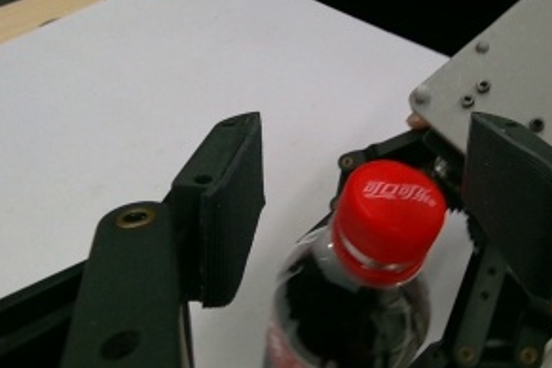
Input: With the gripper at the image centre, which of its sides is less likely to bump the red cap seen at column 391, row 205, left or right?
Output: left
Input: Looking from the bottom of the picture upward, is the bottle seen at column 349, row 313 seen later than the red cap seen at column 391, row 205?
Output: no
